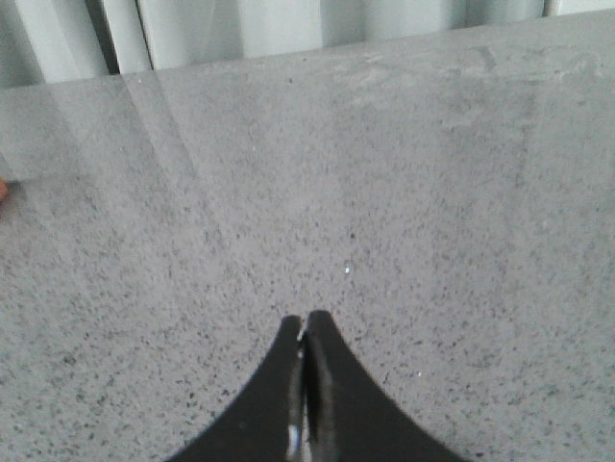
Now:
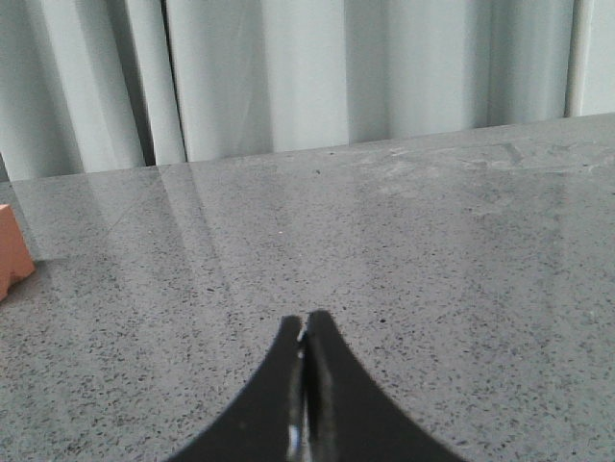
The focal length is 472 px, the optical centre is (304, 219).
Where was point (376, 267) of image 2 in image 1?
[347, 182]
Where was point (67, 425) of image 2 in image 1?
[60, 340]
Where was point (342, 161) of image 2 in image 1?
[315, 68]
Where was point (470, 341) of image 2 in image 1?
[431, 252]
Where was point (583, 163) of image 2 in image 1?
[555, 69]
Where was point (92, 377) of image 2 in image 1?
[79, 295]
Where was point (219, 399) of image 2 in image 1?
[201, 312]
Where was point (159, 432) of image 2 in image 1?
[147, 343]
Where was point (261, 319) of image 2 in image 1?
[238, 236]
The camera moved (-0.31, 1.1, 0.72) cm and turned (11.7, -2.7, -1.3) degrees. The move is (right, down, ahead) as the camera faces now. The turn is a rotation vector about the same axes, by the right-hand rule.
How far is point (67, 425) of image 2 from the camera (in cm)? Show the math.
Match in image 1: (60, 340)
Lens distortion: small
Corrected for the turn = (60, 340) rotated by (-11.7, 2.7, 1.3) degrees = (67, 440)
Shift in y = 440 - 425 = 15 px
Pixels from centre = 440 - 219 = 221 px
Depth = (focal length * move down - pixels from centre * move ahead) / shift = (472 * 1.1 - 221 * 0.72) / 15 = (519.2 - 159.12) / 15 = 360.08 / 15 = 24.0 cm
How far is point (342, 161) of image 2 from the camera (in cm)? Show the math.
Match in image 1: (315, 68)
Lens distortion: small
Corrected for the turn = (315, 68) rotated by (-11.7, 2.7, 1.3) degrees = (339, 169)
Shift in y = 169 - 161 = 8 px, too small to triangulate
Depth by eye: about 59.5 cm
